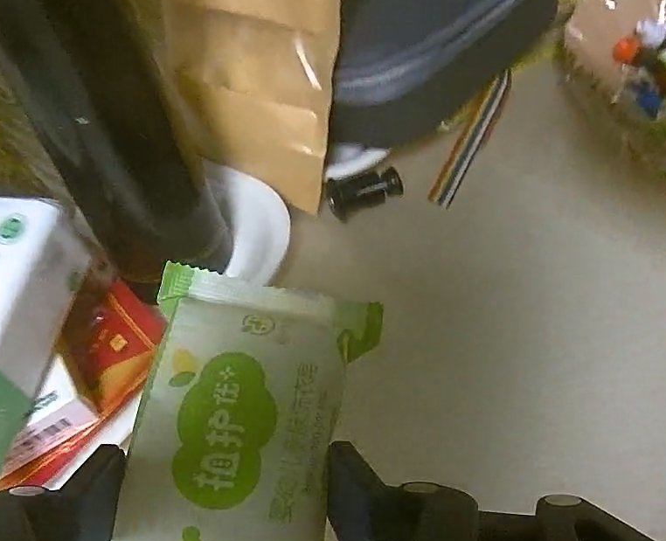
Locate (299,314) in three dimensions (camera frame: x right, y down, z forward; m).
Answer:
(-0.009, 0.012, 0.173)

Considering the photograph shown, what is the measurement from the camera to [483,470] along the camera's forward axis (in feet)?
0.84

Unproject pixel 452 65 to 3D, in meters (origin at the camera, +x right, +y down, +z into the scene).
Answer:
(0.065, -0.107, 0.325)

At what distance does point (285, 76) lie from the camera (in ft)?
1.06

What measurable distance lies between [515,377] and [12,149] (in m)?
0.30

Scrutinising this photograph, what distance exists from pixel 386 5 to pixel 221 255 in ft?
0.55

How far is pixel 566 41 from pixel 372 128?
16.2cm

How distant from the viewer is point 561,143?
364mm

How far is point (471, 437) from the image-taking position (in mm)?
265

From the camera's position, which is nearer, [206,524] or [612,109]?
[206,524]

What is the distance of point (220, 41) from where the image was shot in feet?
1.10

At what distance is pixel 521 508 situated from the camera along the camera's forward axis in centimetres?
24.2

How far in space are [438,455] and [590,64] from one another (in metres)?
0.27

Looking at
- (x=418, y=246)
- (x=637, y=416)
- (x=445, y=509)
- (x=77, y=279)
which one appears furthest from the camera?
(x=418, y=246)

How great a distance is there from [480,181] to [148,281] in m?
0.19

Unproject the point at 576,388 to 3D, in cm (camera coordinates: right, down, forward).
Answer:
(10.9, 5.0, 27.0)

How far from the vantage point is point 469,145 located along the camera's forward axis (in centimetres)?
36.4

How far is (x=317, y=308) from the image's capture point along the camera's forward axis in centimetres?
17.5

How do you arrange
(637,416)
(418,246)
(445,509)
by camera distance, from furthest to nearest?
(418,246) → (637,416) → (445,509)

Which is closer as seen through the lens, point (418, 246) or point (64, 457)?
point (64, 457)

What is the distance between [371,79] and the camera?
31.3 centimetres

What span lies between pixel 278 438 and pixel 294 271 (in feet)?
0.64

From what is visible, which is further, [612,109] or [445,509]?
[612,109]
